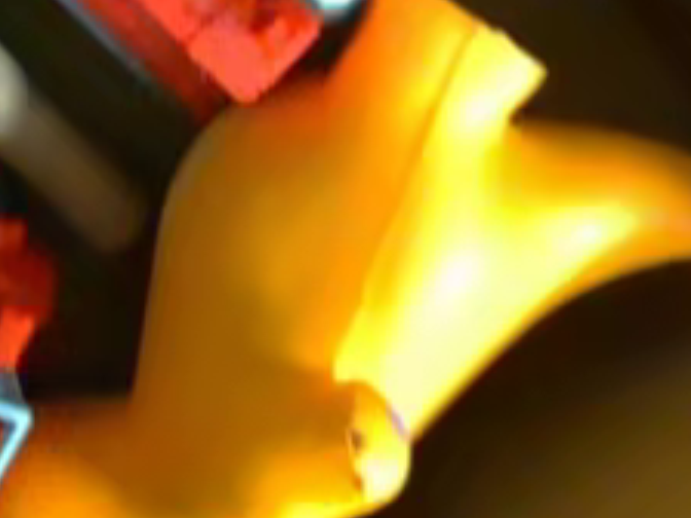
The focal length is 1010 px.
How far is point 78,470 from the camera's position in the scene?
14.9 centimetres

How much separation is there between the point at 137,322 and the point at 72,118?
0.138 ft

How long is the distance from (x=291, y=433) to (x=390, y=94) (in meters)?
0.049

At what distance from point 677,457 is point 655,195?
40 mm

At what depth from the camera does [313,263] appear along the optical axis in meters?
0.145

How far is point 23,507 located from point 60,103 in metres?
0.069

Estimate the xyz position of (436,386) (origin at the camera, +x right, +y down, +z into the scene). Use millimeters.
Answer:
(13, 19, 153)

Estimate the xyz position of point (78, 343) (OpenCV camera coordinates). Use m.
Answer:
(-0.052, 0.016, 0.189)

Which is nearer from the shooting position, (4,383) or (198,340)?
(4,383)

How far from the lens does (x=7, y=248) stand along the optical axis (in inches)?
5.84

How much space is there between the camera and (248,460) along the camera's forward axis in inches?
5.71

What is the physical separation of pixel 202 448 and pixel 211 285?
25 mm

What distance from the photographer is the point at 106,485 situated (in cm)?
14.9

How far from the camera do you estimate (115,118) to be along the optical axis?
171mm

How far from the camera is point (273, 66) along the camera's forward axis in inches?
5.11

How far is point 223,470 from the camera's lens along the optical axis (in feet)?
0.480

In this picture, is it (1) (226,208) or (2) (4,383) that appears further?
(1) (226,208)

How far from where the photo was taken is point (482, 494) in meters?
0.186

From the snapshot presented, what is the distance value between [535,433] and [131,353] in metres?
0.076

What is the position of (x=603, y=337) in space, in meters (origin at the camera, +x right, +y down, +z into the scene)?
(0.045, 0.015, 0.194)
